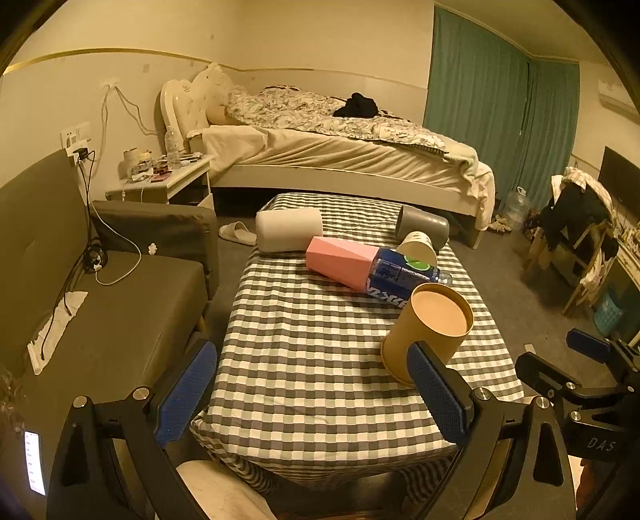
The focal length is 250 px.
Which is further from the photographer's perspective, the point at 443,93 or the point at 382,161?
the point at 443,93

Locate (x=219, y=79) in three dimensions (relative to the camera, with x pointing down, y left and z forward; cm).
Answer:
(-161.4, 75.6, 145.8)

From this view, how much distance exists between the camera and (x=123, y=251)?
69.8 cm

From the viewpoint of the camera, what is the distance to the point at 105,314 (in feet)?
1.595

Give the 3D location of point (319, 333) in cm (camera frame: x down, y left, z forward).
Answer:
(7.0, -1.0, 28.6)

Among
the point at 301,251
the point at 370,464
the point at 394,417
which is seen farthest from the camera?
the point at 301,251

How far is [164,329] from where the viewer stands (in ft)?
1.666

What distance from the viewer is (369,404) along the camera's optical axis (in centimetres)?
21.9

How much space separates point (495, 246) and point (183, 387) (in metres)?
2.190

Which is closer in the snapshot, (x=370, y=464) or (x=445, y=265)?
(x=370, y=464)

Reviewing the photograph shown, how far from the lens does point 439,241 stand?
423 mm

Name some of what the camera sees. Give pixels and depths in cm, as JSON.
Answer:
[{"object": "dark sofa", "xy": [100, 304], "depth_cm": 50.7}]

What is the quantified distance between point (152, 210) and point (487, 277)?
1736 millimetres

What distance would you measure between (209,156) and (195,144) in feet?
0.729

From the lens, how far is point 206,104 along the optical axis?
1.301 m

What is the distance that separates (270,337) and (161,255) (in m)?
0.638

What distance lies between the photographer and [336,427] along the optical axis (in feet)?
0.652

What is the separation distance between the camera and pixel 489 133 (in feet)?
6.890
